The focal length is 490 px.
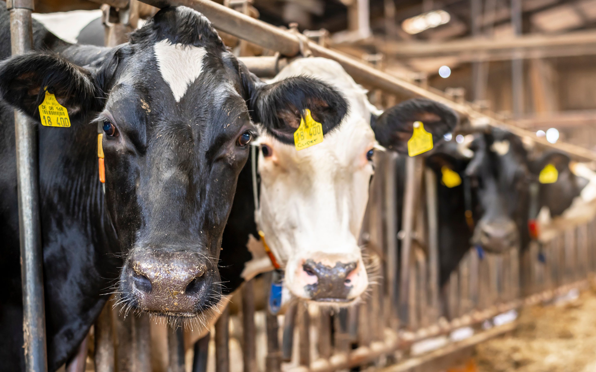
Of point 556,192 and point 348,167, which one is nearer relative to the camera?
point 348,167

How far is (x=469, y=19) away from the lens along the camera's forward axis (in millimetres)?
11109

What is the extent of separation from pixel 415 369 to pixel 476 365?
0.89 metres

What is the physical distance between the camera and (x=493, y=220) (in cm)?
379

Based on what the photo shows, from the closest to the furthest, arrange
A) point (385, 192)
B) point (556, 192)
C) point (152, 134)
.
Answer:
point (152, 134)
point (385, 192)
point (556, 192)

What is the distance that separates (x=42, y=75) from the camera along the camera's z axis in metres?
1.37

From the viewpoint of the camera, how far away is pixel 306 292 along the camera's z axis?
1715mm

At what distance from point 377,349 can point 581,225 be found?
5.81m

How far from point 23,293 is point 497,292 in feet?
16.8

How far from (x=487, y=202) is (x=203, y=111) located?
10.2 feet

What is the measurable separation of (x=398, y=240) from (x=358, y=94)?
2.12 meters

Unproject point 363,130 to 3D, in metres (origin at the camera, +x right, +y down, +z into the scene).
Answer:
(0.27, -0.23, 2.01)

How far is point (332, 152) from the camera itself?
192cm

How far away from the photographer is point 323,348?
3057 millimetres

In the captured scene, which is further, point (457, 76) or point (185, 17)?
point (457, 76)

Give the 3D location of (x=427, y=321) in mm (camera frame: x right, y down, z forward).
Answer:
(1087, 1137, 4094)

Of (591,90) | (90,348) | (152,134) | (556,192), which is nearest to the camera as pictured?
(152,134)

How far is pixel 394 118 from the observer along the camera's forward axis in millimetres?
2217

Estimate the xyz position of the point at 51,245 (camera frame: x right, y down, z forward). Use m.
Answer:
(-0.81, 0.20, 1.61)

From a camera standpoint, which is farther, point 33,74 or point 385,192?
point 385,192

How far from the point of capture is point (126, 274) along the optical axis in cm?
124

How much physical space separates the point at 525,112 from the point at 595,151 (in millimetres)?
2562

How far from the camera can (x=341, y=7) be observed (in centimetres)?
863
